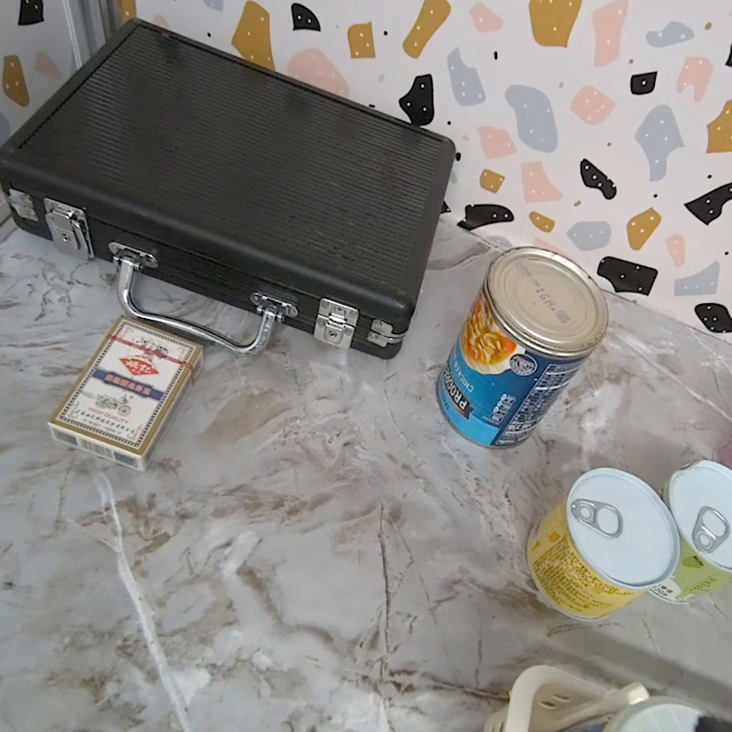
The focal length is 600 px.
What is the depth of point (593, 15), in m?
0.44
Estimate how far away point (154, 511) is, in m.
0.36
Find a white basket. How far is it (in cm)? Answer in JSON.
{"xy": [552, 699], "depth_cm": 29.1}
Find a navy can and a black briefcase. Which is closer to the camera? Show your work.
Navy can: at (534, 326), depth: about 36.7 cm
Black briefcase: at (192, 167), depth: about 43.0 cm
Compare the depths: 36.7 < 43.0
Closer to the camera: navy can
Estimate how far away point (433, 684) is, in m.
0.35
